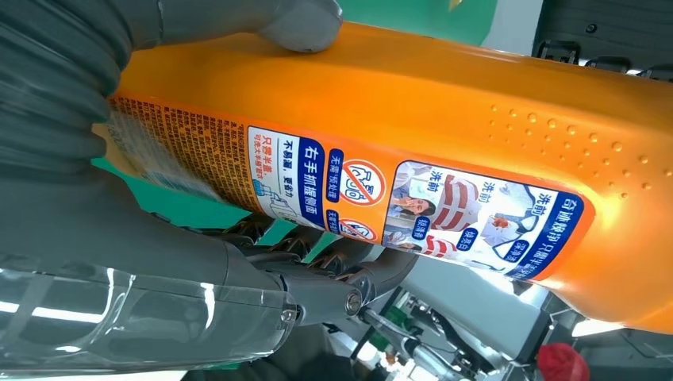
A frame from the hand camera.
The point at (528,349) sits 117.5 cm from the camera.
